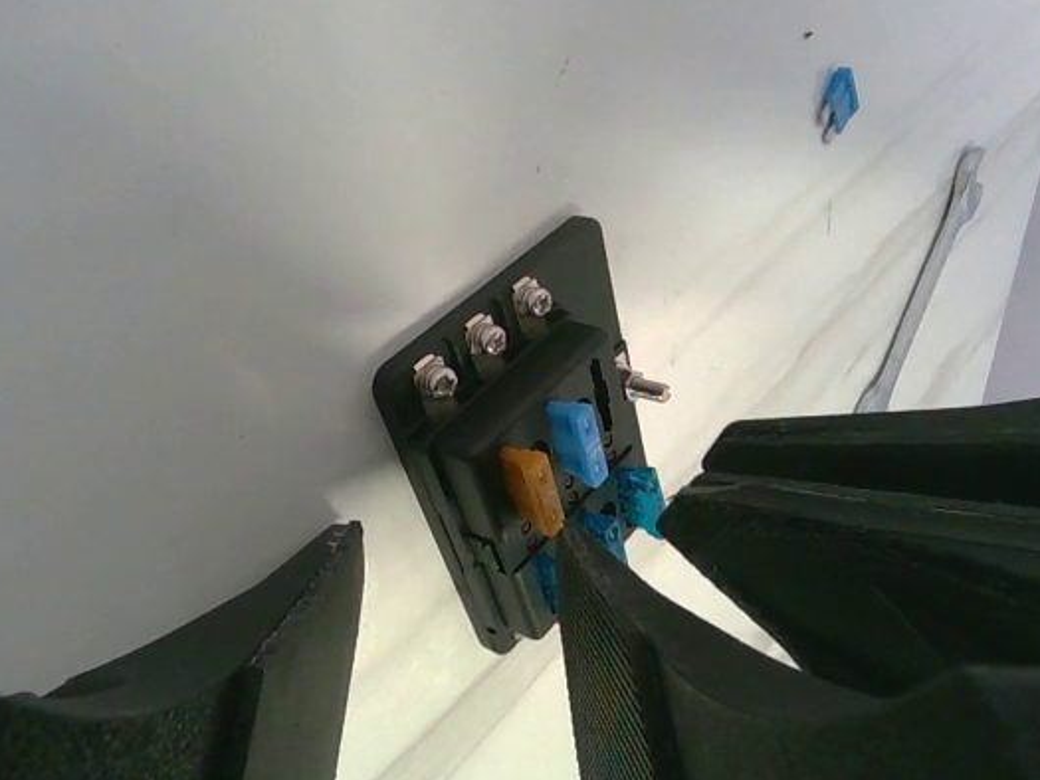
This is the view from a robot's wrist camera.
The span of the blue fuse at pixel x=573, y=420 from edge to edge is 1.0 centimetres.
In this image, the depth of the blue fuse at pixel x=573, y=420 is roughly 15.1 centimetres.
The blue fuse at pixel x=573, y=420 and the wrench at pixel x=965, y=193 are 35.1 centimetres apart.
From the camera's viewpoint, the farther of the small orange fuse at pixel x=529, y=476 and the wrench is the wrench.
